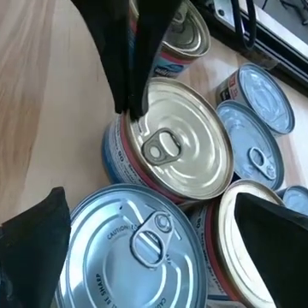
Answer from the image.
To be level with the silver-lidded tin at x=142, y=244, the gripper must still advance 2.3 cm.
